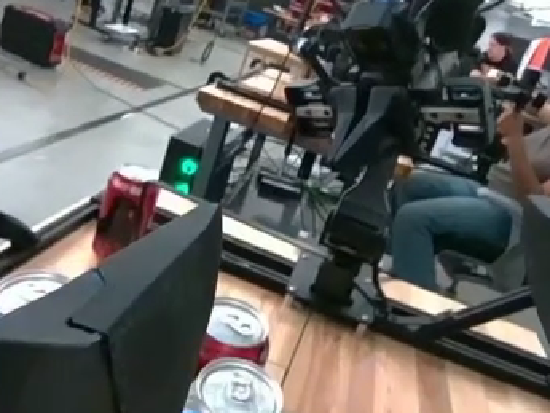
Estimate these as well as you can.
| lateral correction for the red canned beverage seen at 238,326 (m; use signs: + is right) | -0.063 |
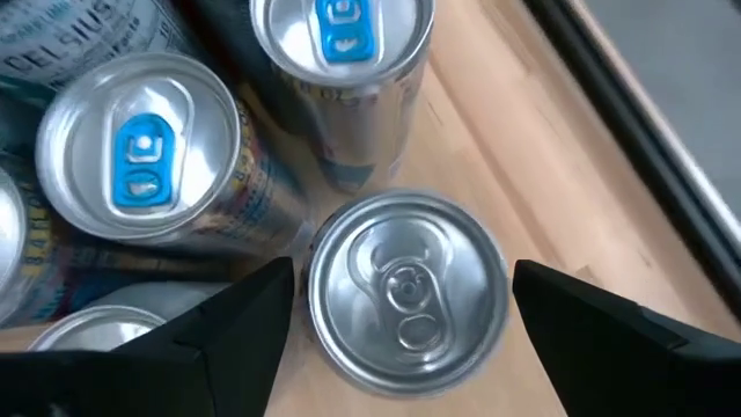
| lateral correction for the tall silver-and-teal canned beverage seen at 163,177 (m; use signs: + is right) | -0.065 |
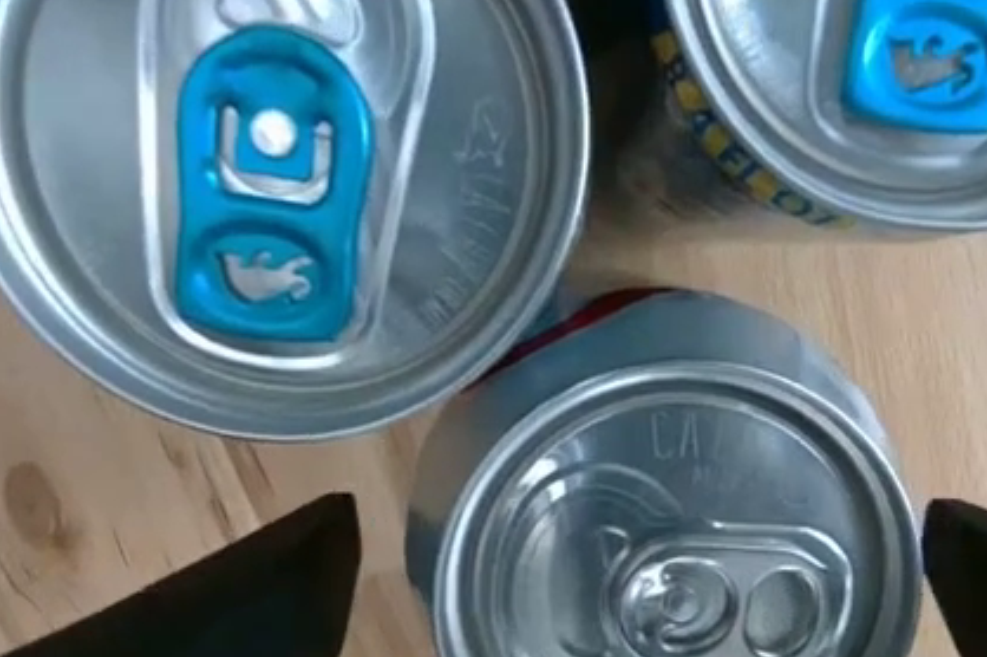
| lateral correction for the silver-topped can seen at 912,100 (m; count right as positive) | 0.017 |
